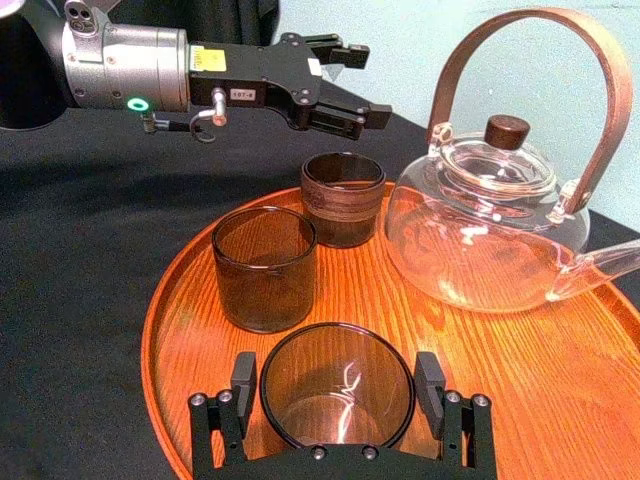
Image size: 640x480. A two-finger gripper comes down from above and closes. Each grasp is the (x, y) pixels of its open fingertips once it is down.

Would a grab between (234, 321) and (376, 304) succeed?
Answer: No

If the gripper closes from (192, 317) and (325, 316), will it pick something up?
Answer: No

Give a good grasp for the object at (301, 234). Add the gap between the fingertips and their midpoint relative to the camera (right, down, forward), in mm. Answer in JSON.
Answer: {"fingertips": [[201, 272], [330, 262]], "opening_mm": 90, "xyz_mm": [-38, 15, 277]}

